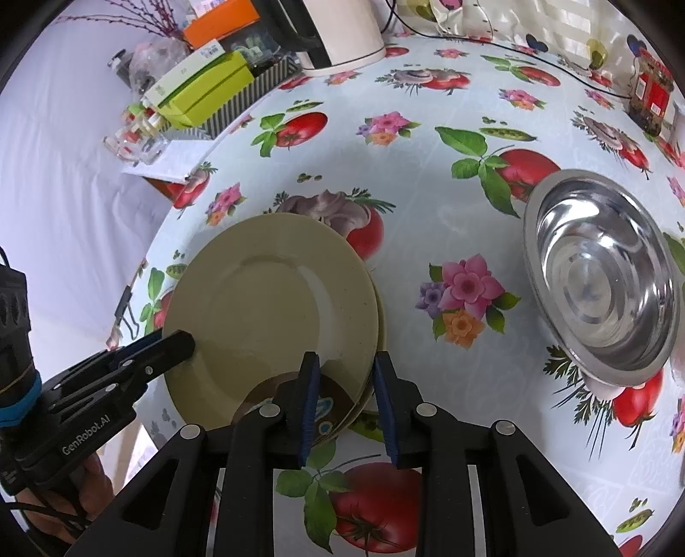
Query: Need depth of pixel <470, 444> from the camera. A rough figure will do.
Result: It's roughly 6 cm from the lens.
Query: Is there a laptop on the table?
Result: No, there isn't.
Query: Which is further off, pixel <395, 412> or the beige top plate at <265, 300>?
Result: The beige top plate at <265, 300>, it's more distant.
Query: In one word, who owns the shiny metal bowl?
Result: Unknown; the photo can't tell.
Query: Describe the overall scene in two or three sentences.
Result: A black gripper reaches over a table covered with a pale cloth printed with tomatoes, leaves and flowers. Round tan plates are near its jaws, and a shiny metal bowl is on the right. Other household items, including a green box and a jar, are around the far edges.
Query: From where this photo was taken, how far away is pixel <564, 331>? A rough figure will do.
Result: 8 cm, roughly.
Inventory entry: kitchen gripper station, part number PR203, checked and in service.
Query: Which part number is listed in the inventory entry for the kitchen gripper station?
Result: PR203
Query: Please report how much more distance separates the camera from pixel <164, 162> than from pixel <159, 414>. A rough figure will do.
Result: Approximately 22 cm.
